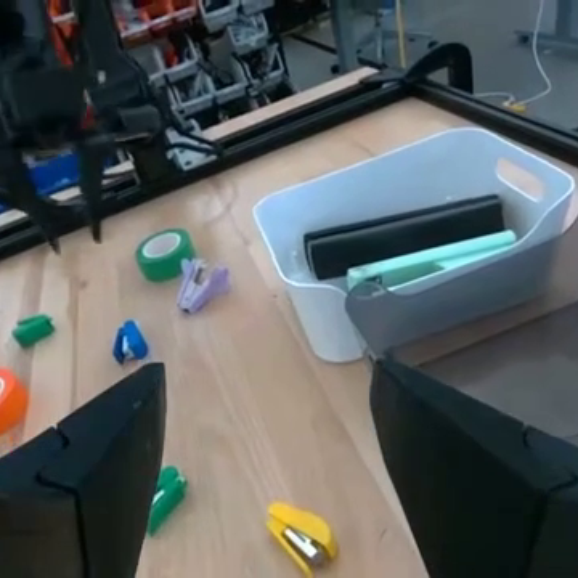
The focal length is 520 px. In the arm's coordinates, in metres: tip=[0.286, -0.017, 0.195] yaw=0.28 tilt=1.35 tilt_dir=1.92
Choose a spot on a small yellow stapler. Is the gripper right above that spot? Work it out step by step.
Small yellow stapler: pixel (299, 535)
Going straight down, the gripper lands: below the image
Error right in the image ≈ -0.028 m
Error up in the image ≈ 0.075 m
Image right, in the arm's axes = (cos(yaw), sin(yaw)) = (cos(0.28), sin(0.28)) = (0.961, 0.276)
Image up, in the arm's axes = (-sin(yaw), cos(yaw)) = (-0.276, 0.961)
Move = error right × image right + error up × image up = -0.028 × (0.961, 0.276) + 0.075 × (-0.276, 0.961) = (-0.048, 0.064) m
New position = tip + move = (0.286, -0.017) + (-0.048, 0.064) = (0.238, 0.047) m
Length of the move = √((-0.048)² + 0.064²) = 0.080 m
Lined up (within 0.02 m)? 0.080 ≥ 0.02, so no
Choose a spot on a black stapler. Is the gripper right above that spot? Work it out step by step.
Black stapler: pixel (403, 235)
Going straight down, the gripper lands: below the image
Error right in the image ≈ 0.089 m
Error up in the image ≈ 0.273 m
Image right, in the arm's axes = (cos(yaw), sin(yaw)) = (cos(0.28), sin(0.28)) = (0.961, 0.276)
Image up, in the arm's axes = (-sin(yaw), cos(yaw)) = (-0.276, 0.961)
Move = error right × image right + error up × image up = 0.089 × (0.961, 0.276) + 0.273 × (-0.276, 0.961) = (0.010, 0.287) m
New position = tip + move = (0.286, -0.017) + (0.010, 0.287) = (0.296, 0.270) m
Length of the move = √(0.010² + 0.287²) = 0.287 m
Lined up (within 0.02 m)? 0.287 ≥ 0.02, so no
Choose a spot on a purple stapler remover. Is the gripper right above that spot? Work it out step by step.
Purple stapler remover: pixel (201, 284)
Going straight down, the gripper lands: below the image
Error right in the image ≈ -0.084 m
Error up in the image ≈ 0.322 m
Image right, in the arm's axes = (cos(yaw), sin(yaw)) = (cos(0.28), sin(0.28)) = (0.961, 0.276)
Image up, in the arm's axes = (-sin(yaw), cos(yaw)) = (-0.276, 0.961)
Move = error right × image right + error up × image up = -0.084 × (0.961, 0.276) + 0.322 × (-0.276, 0.961) = (-0.170, 0.286) m
New position = tip + move = (0.286, -0.017) + (-0.170, 0.286) = (0.116, 0.269) m
Length of the move = √((-0.170)² + 0.286²) = 0.333 m
Lined up (within 0.02 m)? 0.333 ≥ 0.02, so no
